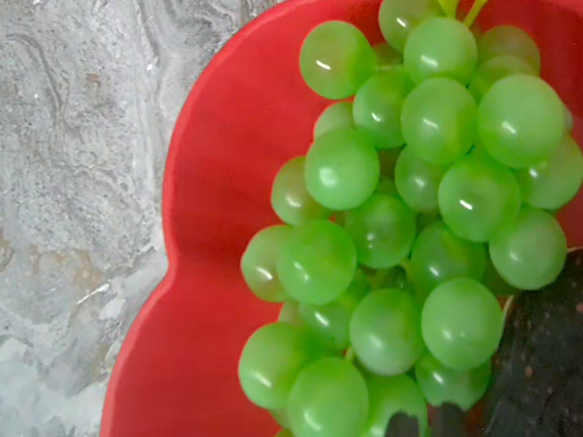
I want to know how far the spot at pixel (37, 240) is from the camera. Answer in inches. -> 10.3
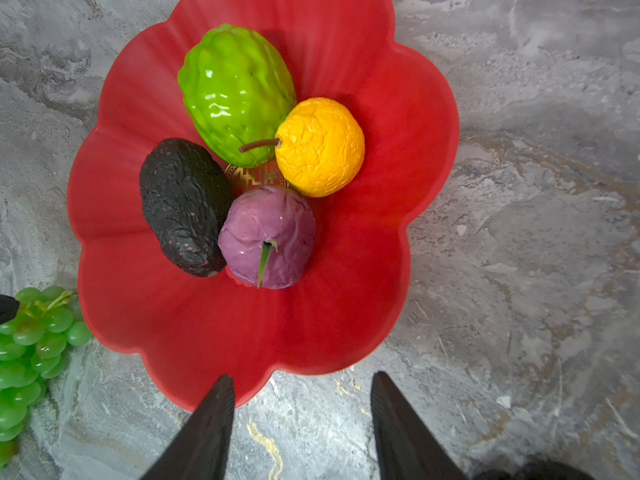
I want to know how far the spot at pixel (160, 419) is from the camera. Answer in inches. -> 7.8
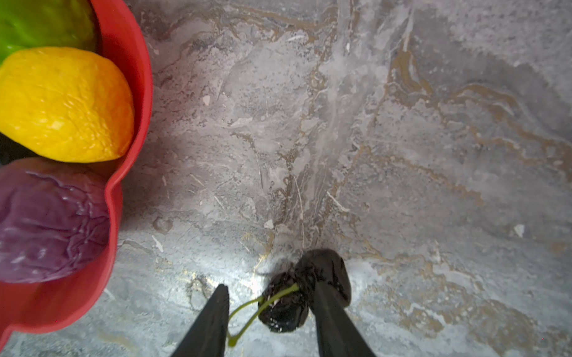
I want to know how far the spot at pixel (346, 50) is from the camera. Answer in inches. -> 5.0
